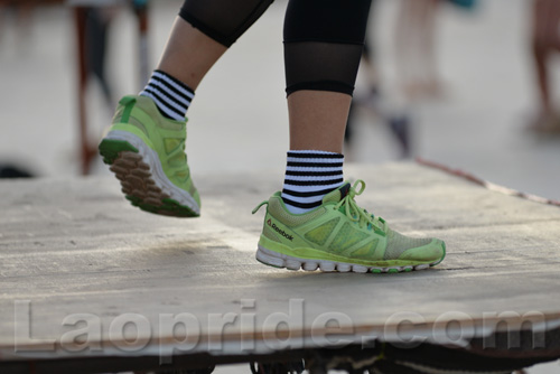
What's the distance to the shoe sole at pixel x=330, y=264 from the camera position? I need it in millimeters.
2070 mm
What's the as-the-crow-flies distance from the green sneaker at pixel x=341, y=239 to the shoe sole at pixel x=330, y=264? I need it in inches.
1.6 in
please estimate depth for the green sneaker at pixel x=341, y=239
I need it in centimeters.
206.1 cm
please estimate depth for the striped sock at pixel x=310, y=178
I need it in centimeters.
207.2 cm
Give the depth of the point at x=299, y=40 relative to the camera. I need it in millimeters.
2056 mm
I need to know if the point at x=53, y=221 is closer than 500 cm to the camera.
Yes
